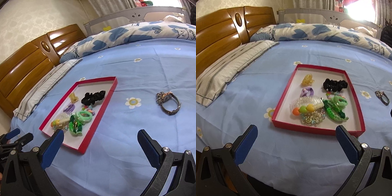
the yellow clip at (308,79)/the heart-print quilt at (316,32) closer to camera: yellow clip
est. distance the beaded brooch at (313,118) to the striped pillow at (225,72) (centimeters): 44.3
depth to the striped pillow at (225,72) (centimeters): 35.4
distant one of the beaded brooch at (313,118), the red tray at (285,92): red tray
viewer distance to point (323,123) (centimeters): 21.0
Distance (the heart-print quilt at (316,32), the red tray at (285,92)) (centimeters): 83.0
